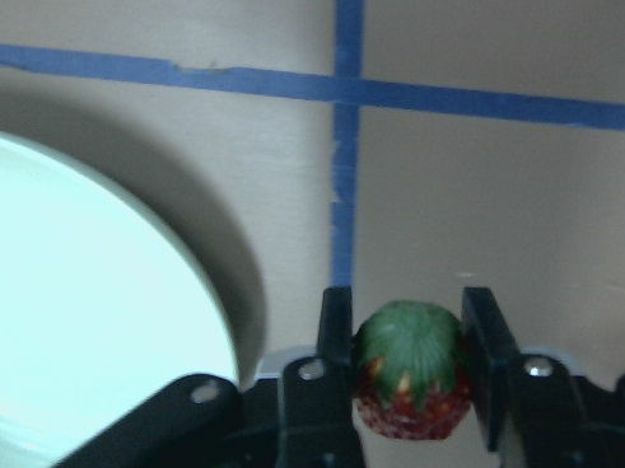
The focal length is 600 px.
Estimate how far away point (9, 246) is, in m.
0.249
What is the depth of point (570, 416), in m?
0.095
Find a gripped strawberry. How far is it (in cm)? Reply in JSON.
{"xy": [411, 393], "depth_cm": 12.7}
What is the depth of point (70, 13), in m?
0.206
